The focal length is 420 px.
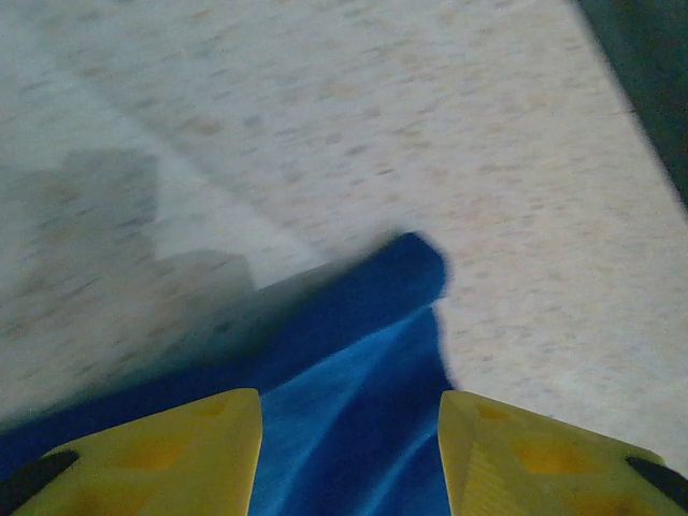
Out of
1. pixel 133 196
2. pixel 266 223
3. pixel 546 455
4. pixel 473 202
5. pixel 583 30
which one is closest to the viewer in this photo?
pixel 546 455

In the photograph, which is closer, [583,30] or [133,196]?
[133,196]

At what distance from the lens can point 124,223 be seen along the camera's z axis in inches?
4.53

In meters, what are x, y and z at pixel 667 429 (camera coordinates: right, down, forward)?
(0.242, 0.129, 0.310)

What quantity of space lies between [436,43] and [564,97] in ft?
0.270

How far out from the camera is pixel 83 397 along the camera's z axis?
0.116 m

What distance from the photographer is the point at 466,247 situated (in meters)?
0.181

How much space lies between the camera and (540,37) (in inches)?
7.34

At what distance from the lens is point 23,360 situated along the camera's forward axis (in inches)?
4.25

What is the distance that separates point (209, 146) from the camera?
0.405 feet

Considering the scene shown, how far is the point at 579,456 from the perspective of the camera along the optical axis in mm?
64

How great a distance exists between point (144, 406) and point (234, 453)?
0.061m

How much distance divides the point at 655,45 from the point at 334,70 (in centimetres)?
16.2

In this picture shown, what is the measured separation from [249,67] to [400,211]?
73 mm

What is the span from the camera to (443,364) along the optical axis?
0.565ft

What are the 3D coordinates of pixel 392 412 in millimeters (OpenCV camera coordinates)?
(19, 59, 158)

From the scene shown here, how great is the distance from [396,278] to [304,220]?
0.125 feet

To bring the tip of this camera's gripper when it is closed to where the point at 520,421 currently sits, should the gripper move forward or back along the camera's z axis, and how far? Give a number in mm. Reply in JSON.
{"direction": "back", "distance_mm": 20}

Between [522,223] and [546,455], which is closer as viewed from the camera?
[546,455]

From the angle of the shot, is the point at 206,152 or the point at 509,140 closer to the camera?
the point at 206,152

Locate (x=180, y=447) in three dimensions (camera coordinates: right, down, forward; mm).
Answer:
(-28, 33, 71)

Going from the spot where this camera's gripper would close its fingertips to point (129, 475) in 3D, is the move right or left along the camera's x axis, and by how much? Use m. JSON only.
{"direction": "left", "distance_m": 0.032}

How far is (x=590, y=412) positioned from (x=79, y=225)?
282 mm

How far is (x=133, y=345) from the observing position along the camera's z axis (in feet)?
0.396

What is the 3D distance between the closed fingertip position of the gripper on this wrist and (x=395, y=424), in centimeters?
7.3

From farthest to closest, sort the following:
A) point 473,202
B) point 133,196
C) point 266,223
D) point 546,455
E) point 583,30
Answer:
point 583,30 → point 473,202 → point 266,223 → point 133,196 → point 546,455

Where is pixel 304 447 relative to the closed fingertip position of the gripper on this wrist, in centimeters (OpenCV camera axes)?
(-1.4, 2.8, 4.4)
